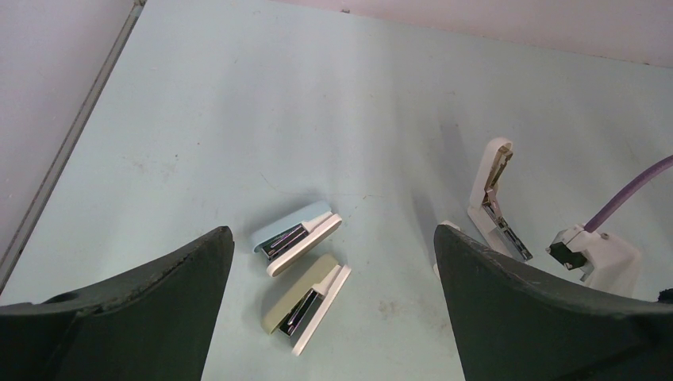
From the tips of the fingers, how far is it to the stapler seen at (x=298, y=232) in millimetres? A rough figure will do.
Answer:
243 millimetres.
